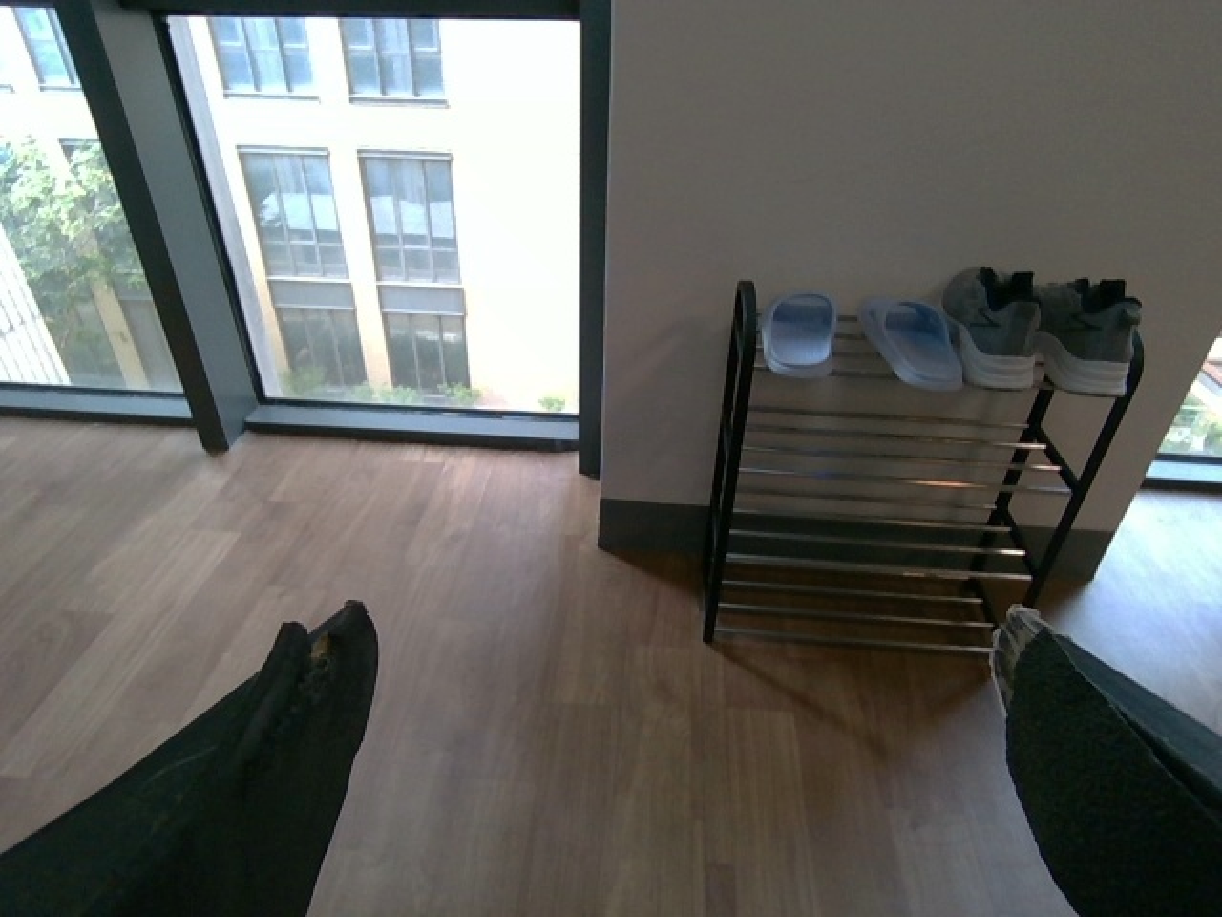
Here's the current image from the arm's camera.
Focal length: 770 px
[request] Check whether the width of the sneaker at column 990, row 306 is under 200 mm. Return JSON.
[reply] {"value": true}
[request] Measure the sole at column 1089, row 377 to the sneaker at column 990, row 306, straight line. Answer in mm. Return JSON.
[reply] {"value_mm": 138}
